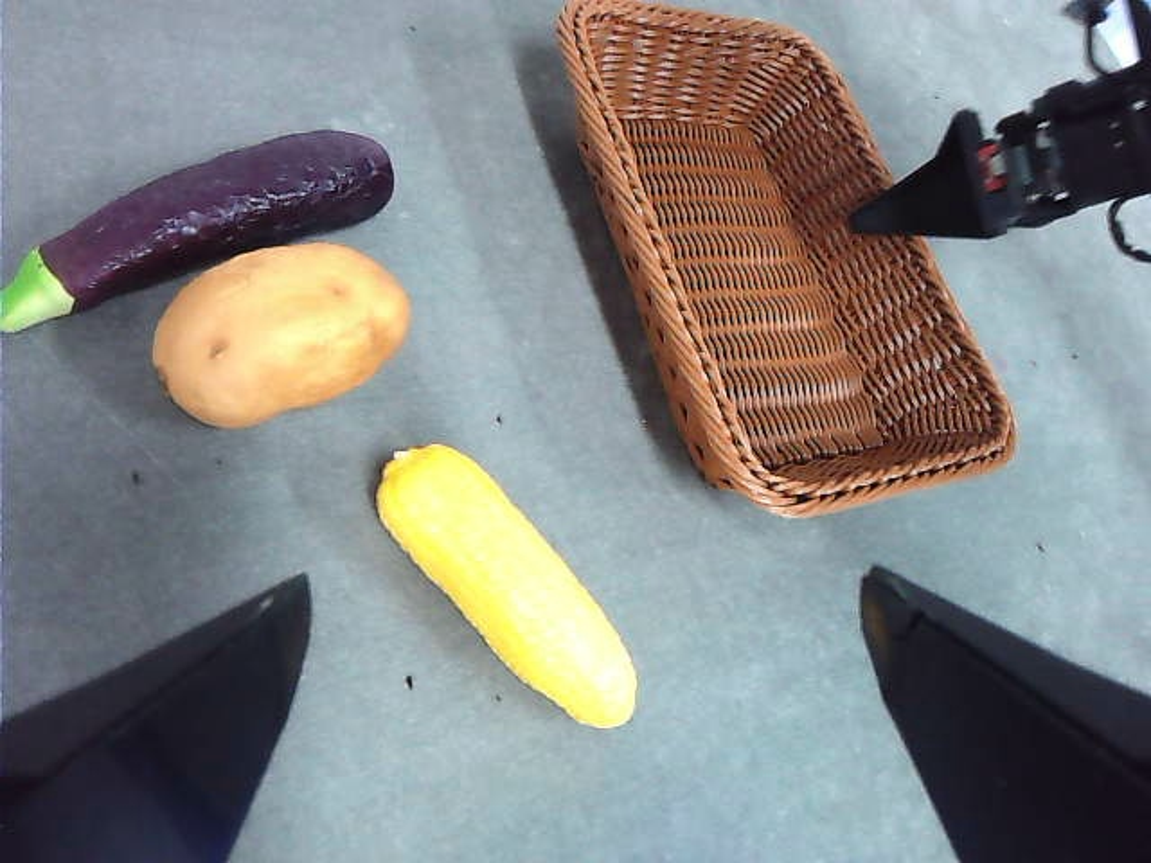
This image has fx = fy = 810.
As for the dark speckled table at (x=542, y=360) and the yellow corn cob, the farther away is the dark speckled table.
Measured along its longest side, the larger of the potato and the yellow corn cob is the yellow corn cob.
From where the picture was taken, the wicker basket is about 34.5 cm away.
